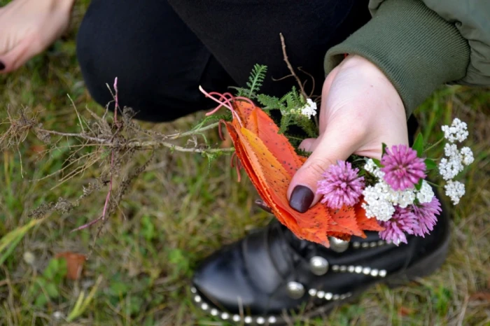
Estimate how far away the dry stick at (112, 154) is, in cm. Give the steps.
Endpoints: (117, 77), (75, 231)
Real size ≈ 9.7 cm
Apparent size = √((117 − 75)² + (231 − 77)²) = 160 px
Focal length ≈ 1060 px
Depth = focal length × real size ÷ apparent size = 1060 × 9.7 ÷ 160 = 64.3 cm
